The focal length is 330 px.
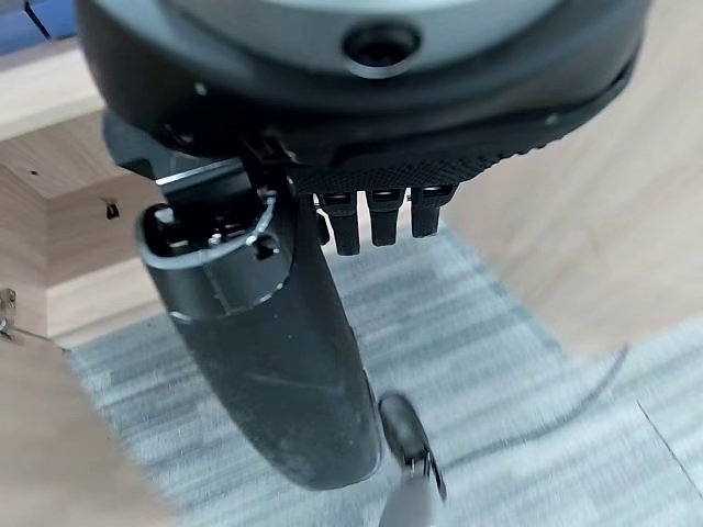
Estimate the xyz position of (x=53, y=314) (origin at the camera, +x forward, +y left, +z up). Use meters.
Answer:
(0.585, 0.520, -0.073)

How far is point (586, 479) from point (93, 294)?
2.993ft

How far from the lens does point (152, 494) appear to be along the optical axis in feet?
1.783

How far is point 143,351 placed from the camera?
628mm

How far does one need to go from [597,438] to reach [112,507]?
815 millimetres

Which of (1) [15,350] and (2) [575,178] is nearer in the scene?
(2) [575,178]

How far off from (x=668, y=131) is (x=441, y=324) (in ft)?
1.492

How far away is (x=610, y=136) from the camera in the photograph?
299 millimetres

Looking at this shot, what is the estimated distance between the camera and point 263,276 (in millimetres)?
62

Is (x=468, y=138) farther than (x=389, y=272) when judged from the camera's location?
No

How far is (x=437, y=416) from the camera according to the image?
1.945 feet

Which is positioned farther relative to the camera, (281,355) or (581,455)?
(581,455)

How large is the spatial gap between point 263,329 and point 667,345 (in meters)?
0.858

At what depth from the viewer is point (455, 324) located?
653mm

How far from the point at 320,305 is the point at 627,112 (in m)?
0.344

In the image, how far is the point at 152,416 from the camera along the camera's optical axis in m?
0.587

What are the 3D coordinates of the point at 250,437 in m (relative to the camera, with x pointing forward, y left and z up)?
(0.082, 0.024, -0.041)

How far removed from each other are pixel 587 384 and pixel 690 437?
7.40 inches

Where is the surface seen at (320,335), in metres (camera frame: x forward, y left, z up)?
(0.072, 0.006, -0.014)

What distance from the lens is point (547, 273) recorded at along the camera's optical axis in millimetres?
473

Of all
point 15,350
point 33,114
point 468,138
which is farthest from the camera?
point 15,350

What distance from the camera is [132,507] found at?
0.532m

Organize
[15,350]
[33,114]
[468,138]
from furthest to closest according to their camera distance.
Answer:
1. [15,350]
2. [33,114]
3. [468,138]
